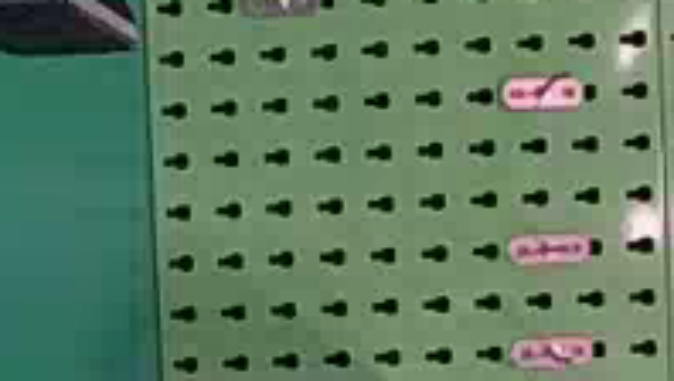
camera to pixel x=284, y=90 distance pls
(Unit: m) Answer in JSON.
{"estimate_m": 0.749}
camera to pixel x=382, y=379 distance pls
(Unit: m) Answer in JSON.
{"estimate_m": 0.706}
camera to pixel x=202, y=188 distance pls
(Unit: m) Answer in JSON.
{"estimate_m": 0.756}
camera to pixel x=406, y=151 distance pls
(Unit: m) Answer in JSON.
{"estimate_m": 0.722}
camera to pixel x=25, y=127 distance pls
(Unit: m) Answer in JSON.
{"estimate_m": 0.570}
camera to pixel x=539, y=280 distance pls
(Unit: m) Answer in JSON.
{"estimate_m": 0.685}
